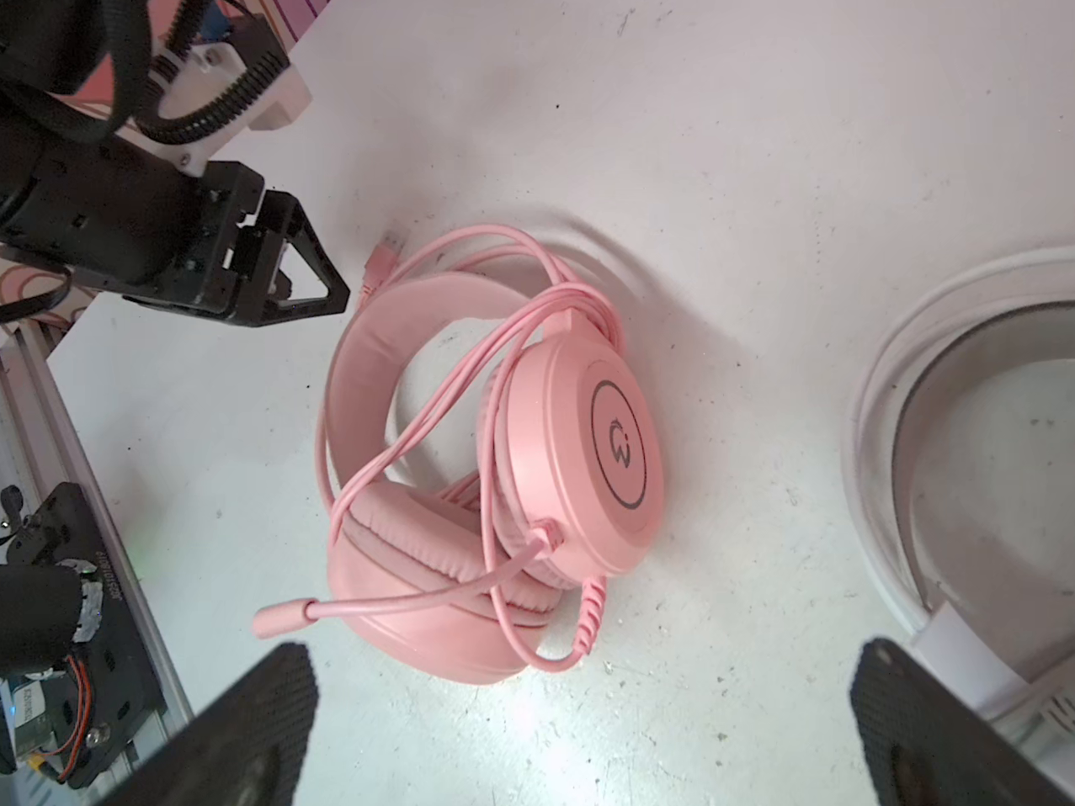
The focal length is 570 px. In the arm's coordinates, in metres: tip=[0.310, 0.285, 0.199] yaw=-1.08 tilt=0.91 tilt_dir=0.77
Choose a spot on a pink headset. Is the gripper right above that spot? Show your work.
Pink headset: at (578, 493)
Spot straight below the gripper: (719, 626)
Offset right in the picture ≈ -0.034 m
Offset up in the picture ≈ 0.043 m
Picture right, in the arm's axes = (cos(yaw), sin(yaw)) = (cos(-1.08), sin(-1.08)) = (0.471, -0.882)
Picture up, in the arm's axes = (-sin(yaw), cos(yaw)) = (0.882, 0.471)
Move = offset right × picture right + offset up × picture up = -0.034 × (0.471, -0.882) + 0.043 × (0.882, 0.471) = (0.022, 0.050) m
New position = tip + move = (0.310, 0.285) + (0.022, 0.050) = (0.332, 0.335) m
Distance to move = √(0.022² + 0.050²) = 0.055 m
Lined up (within 0.02 m)? 0.055 ≥ 0.02, so no
